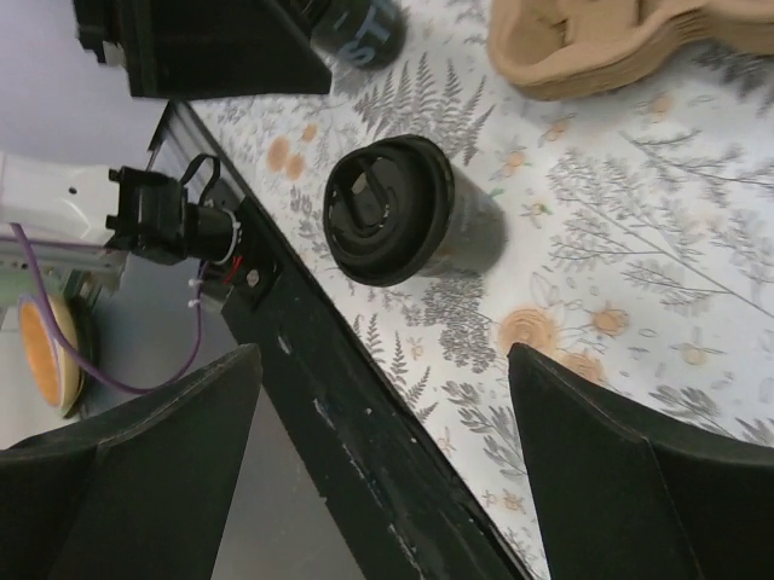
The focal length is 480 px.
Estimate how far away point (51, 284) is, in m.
0.93
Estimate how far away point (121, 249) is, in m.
0.47
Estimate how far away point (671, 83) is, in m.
0.28
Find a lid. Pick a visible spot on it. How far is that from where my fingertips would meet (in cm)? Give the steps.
Where the fingertips would meet: pixel (383, 356), depth: about 14.9 cm
Lid: pixel (388, 192), depth: about 26.7 cm
Forward = object depth - fingertip depth = 26.7 - 14.9 = 11.8 cm
Right of the fingertips: about 0.2 cm
Down from the fingertips: about -7.7 cm
Straight-line distance = sqrt(forward^2 + right^2 + down^2) = sqrt(11.8^2 + 0.2^2 + (-7.7)^2) = 14.1 cm
